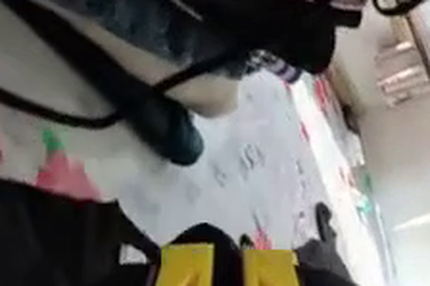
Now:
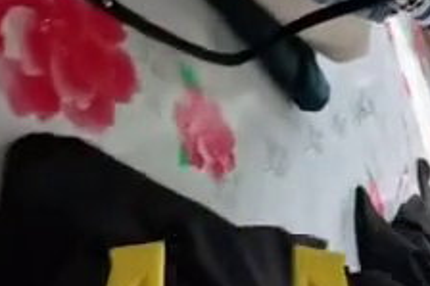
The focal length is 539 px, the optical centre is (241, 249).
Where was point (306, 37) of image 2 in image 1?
[174, 96]
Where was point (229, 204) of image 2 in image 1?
hidden
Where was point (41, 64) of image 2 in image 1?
out of view
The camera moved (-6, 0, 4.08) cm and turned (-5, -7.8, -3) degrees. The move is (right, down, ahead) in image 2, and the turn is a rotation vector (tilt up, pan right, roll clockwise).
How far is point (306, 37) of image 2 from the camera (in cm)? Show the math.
Match in image 1: (174, 96)
Lens distortion: too large to triangulate
Depth by eye ~ 62.3 cm
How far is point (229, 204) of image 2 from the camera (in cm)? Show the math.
Match in image 1: hidden, so can't triangulate
Depth by eye ~ 49.9 cm
